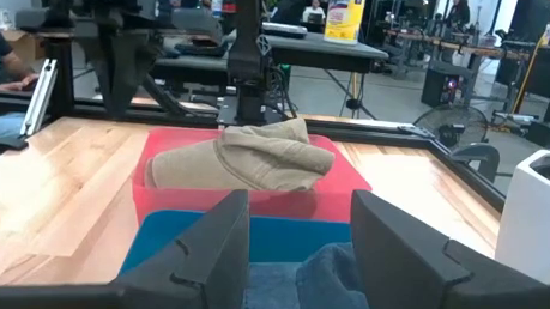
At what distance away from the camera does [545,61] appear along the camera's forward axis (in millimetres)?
3495

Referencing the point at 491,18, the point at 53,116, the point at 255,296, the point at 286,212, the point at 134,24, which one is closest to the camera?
the point at 255,296

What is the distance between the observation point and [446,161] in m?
0.736

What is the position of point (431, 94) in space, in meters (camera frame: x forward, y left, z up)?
(3.829, -1.546, 0.598)

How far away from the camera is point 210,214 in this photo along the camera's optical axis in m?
0.087

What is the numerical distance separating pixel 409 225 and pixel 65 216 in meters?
0.450

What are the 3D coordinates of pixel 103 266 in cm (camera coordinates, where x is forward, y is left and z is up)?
(36.6, 16.2, -10.6)

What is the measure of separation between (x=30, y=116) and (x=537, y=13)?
14.000ft

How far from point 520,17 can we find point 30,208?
437.6cm

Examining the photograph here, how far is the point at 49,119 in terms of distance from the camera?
0.730m

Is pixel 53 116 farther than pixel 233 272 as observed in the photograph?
Yes

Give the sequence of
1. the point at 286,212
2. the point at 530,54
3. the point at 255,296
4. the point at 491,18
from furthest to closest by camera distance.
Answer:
the point at 491,18
the point at 530,54
the point at 286,212
the point at 255,296

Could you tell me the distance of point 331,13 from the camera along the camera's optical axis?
114.6 centimetres

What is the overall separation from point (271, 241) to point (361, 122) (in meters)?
0.593

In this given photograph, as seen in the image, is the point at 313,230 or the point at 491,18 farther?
the point at 491,18

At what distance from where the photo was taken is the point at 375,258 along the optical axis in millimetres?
89

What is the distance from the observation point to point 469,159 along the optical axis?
2.305 feet

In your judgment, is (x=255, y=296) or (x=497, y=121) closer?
(x=255, y=296)

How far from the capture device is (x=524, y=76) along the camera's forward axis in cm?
351.5

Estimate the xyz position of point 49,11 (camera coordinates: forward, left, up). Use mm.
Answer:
(337, 202, 128)

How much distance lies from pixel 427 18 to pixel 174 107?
14.758 ft

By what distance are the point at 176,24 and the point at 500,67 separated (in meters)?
4.179

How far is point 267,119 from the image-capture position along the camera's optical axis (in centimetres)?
76.2
